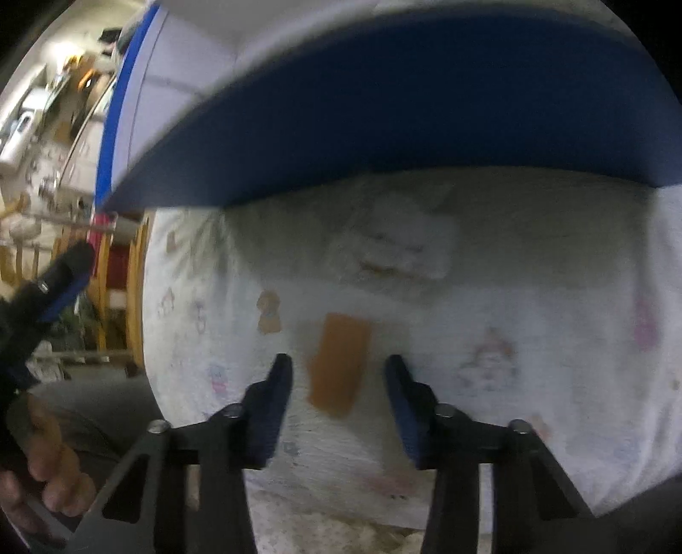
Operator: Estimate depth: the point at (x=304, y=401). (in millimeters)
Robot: The camera is 142 mm from the point at (x=304, y=401).
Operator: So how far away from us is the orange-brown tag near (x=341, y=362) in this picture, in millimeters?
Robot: The orange-brown tag near (x=341, y=362) sits about 133 mm away.
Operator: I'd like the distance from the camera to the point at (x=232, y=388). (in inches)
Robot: The point at (x=232, y=388) sits about 6.6 in away.
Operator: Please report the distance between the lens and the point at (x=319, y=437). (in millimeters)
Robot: Roughly 136 mm.
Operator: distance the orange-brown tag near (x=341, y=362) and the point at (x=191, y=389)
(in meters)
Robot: Roughly 0.155 m.
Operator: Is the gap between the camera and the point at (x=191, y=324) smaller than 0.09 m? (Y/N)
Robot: N
